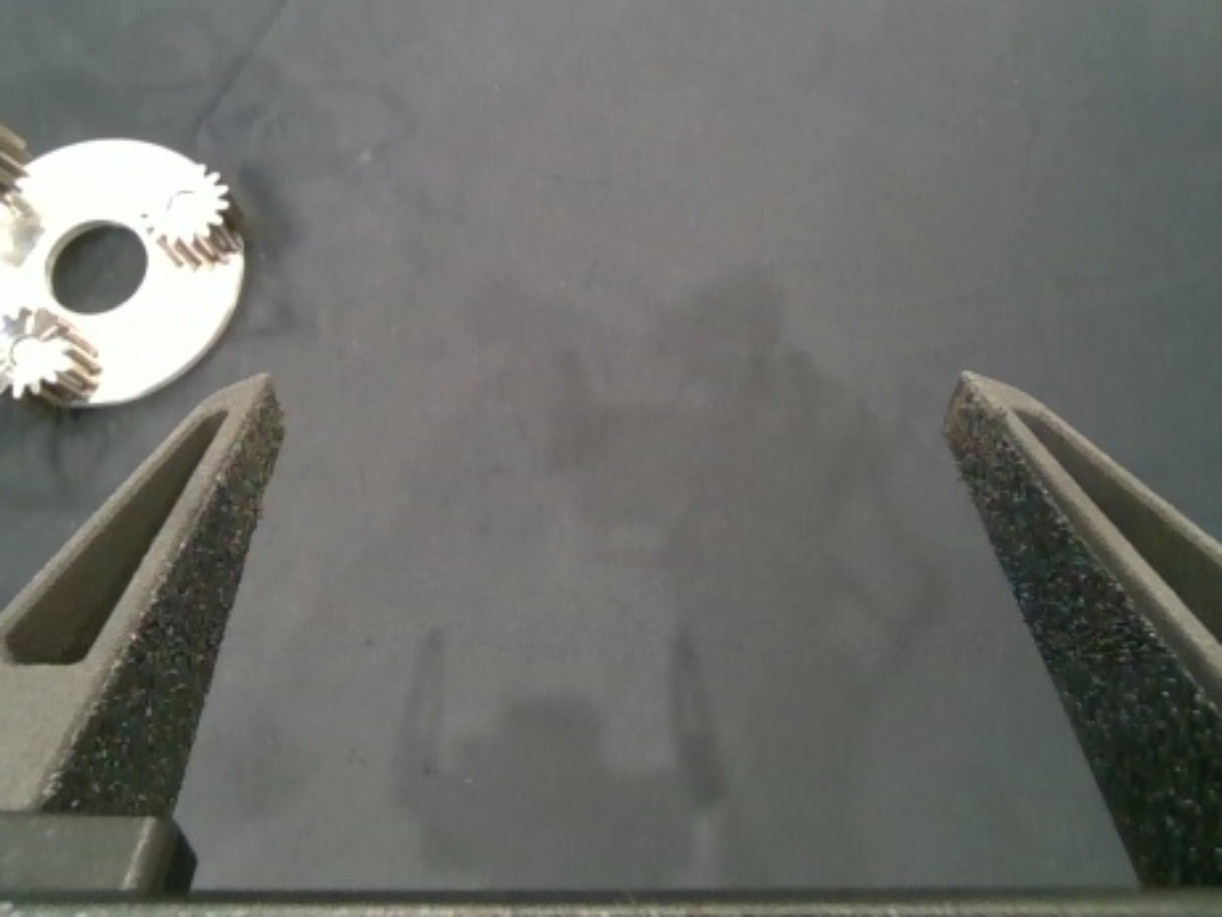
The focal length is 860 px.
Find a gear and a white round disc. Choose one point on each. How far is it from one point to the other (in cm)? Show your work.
Gear: at (41, 359), depth ≈ 40.0 cm
White round disc: at (107, 178), depth ≈ 42.9 cm
Offset in the image plane ≈ 9.5 cm
Depth offset = 42.9 − 40.0 = 2.9 cm
Distance = √(offset in the image plane² + depth offset²) = √(9.5² + 2.9²) = 9.9 cm
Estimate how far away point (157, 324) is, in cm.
40.8
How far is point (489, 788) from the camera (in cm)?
35.5
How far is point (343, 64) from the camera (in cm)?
45.2
